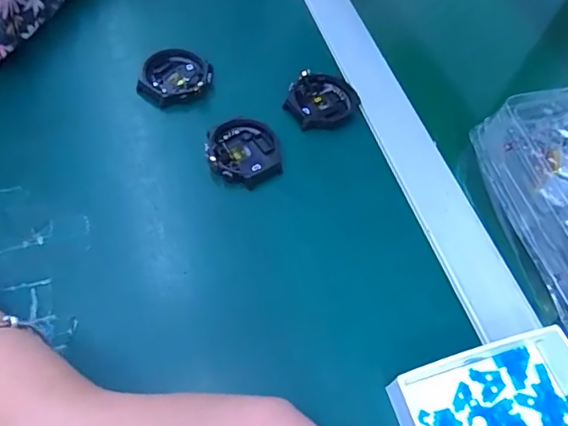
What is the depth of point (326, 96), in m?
0.365
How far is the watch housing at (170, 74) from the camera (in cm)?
37.0
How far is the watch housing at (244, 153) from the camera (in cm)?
33.9
